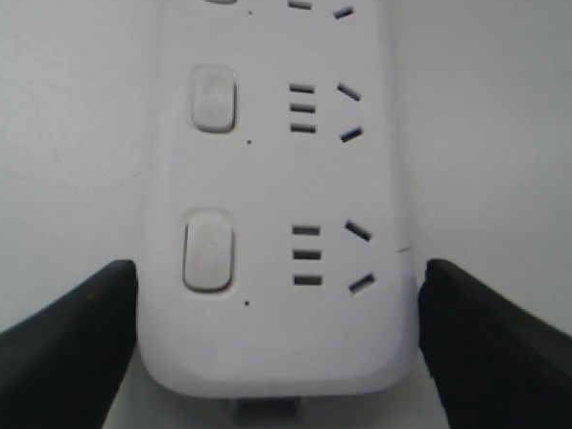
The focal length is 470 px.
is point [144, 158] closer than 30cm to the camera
Yes
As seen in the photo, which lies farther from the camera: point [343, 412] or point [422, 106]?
Point [422, 106]
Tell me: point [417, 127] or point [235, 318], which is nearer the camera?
Point [235, 318]
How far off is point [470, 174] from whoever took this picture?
16.8cm
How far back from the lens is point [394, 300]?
12.5cm
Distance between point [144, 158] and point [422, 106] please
9.9cm
